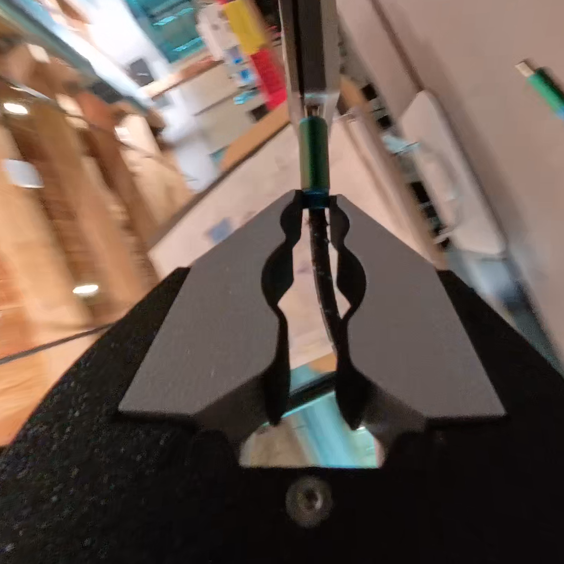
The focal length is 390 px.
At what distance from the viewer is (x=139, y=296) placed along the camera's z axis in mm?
4756

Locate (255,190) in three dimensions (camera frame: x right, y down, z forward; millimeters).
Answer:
(-35, -129, 525)

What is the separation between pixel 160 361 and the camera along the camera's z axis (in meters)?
0.077

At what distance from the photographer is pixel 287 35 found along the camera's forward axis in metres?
0.118

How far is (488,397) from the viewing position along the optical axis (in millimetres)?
67

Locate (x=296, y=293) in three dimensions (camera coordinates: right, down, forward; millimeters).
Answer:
(22, 12, 526)

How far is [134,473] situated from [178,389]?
0.014m

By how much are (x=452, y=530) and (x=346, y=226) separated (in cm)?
7.8

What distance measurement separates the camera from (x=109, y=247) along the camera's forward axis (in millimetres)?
4674

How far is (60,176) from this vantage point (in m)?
4.681

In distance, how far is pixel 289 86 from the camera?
126 mm

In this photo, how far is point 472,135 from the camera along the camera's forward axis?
382 millimetres

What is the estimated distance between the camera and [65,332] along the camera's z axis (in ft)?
11.302

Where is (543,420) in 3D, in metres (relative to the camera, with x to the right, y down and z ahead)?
(0.044, 0.023, 0.064)
